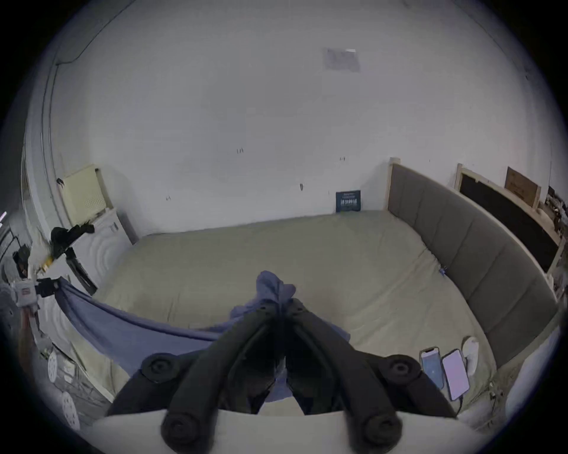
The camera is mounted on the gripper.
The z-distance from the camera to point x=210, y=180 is 100 cm.
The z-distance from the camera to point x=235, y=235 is 97 cm.
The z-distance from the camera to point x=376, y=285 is 52 cm.
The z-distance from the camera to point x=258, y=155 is 93 cm.
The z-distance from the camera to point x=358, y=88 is 69 cm.
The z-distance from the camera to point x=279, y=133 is 86 cm.
